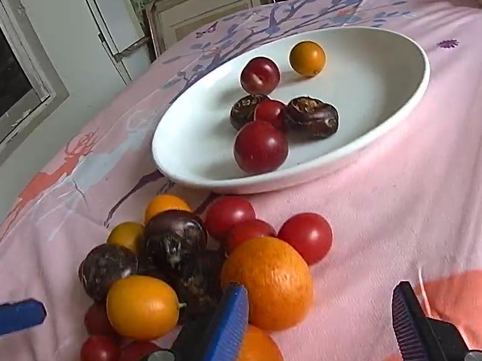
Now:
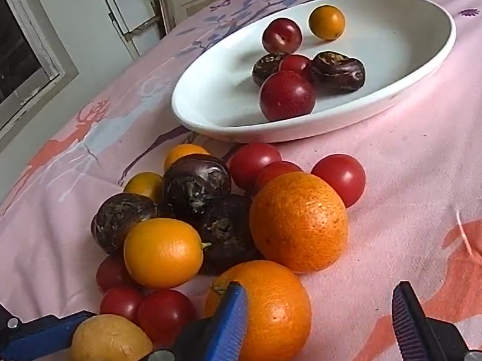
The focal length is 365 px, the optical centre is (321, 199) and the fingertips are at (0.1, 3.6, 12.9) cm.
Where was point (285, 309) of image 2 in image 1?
out of view
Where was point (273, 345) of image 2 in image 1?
out of view
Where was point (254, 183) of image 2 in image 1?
[227, 239]
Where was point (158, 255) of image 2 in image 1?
[138, 312]
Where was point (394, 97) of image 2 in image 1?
[365, 148]
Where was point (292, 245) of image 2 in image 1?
[259, 310]
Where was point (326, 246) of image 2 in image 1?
[291, 310]
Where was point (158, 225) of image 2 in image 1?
[137, 280]
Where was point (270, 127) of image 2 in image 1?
[243, 182]
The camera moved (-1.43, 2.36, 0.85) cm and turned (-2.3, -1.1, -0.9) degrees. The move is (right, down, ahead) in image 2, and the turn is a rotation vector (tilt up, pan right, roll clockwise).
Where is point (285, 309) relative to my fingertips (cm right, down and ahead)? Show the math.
Same point in image 1: out of view, so can't triangulate
Depth ≈ 13.0 cm
Right of the camera ≈ -1.3 cm
Down from the camera ≈ 4.1 cm
Offset = (right, down, depth) - fingertips = (-1.3, 4.1, 13.0) - (0.1, 3.6, 12.9) = (-1.4, 0.5, 0.1) cm
Would closing now pinch that exact spot? yes
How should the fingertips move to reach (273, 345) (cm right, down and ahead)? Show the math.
Same point in image 1: out of view, so can't triangulate
Depth ≈ 12.6 cm
Right of the camera ≈ -1.8 cm
Down from the camera ≈ 5.4 cm
Offset = (right, down, depth) - fingertips = (-1.8, 5.4, 12.6) - (0.1, 3.6, 12.9) = (-1.9, 1.8, -0.3) cm
Would closing now pinch that exact spot? maybe
